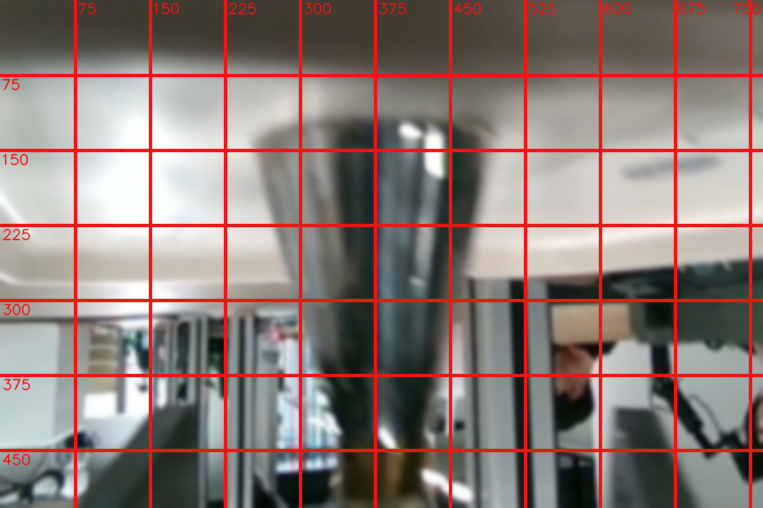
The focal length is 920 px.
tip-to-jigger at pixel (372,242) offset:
0.3 cm to the left, 4.8 cm up and 2.3 cm back
